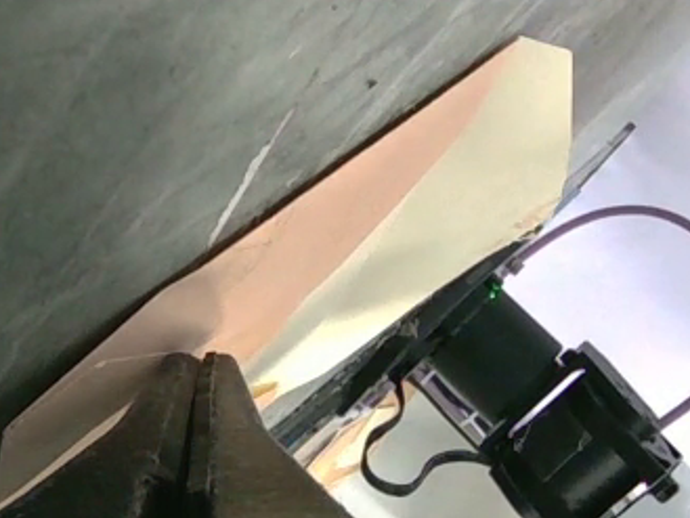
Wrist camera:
Which is the more distant of point (x=328, y=114) and point (x=250, y=470)? Return JSON. Answer: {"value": "point (x=328, y=114)"}
Which is the more distant of point (x=399, y=254) and point (x=59, y=351)? Return JSON. Answer: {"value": "point (x=399, y=254)"}
Which is the more distant of point (x=500, y=28) and point (x=657, y=326)? Return JSON. Answer: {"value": "point (x=657, y=326)"}
